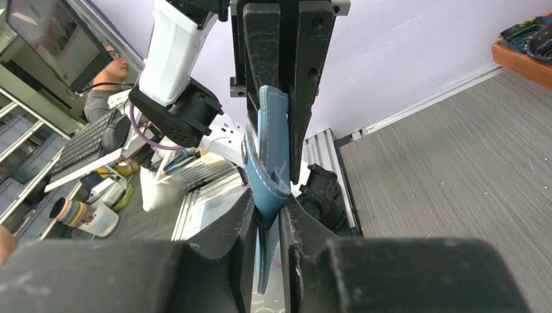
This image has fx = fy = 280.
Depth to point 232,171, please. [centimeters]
97.3 centimeters.
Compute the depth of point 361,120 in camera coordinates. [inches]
31.9 inches.
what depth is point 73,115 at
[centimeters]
406.9 centimeters.
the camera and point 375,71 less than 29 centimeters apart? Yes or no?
No.
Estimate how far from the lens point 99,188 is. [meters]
3.431 meters.
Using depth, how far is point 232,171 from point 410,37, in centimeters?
65.0 centimeters.
